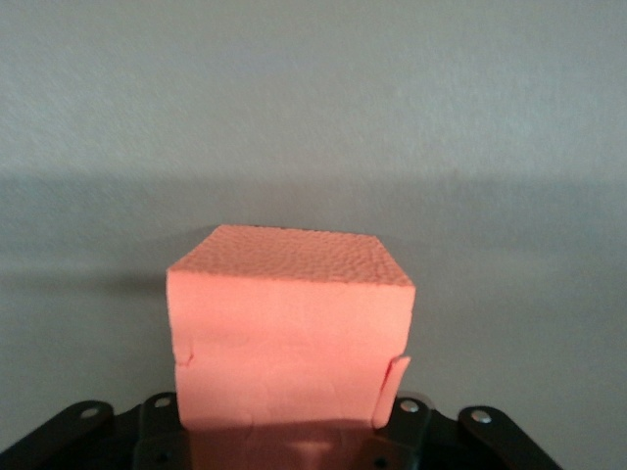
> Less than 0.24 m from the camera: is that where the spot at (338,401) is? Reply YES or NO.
YES.
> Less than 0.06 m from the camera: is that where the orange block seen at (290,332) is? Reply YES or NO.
NO.
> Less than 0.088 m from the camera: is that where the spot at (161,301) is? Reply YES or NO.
NO.
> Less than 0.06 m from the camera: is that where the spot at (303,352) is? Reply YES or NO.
NO.
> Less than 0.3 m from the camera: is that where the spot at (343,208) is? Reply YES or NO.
YES.
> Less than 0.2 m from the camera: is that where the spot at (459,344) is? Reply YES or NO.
YES.
